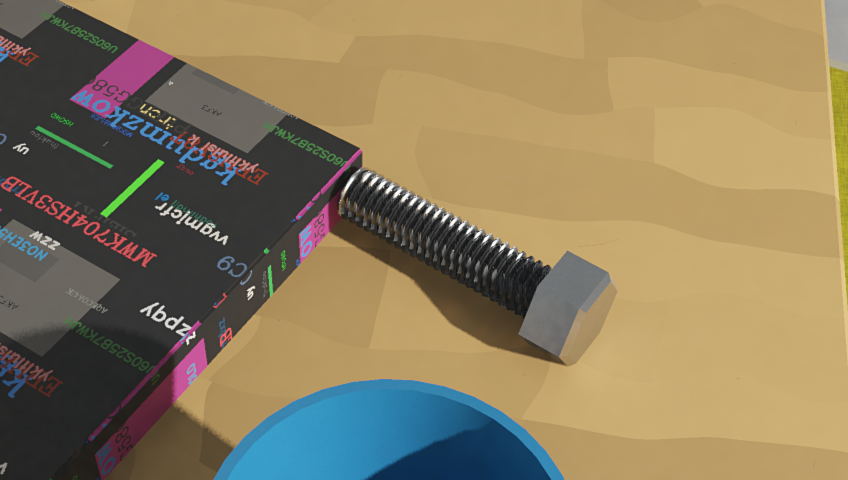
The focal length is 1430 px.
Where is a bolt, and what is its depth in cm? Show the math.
Position in the image: (487, 265)
Edges: (345, 183), (601, 327)
Size in pixels = √((601 - 345)² + (327 - 183)²) = 294 px
True size ≈ 9.9 cm
Depth = focal length · true size / size in pixels = 1430 · 9.9 / 294 = 48.2 cm
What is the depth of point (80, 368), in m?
0.43
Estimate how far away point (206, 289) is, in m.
0.45
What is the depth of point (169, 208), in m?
0.47
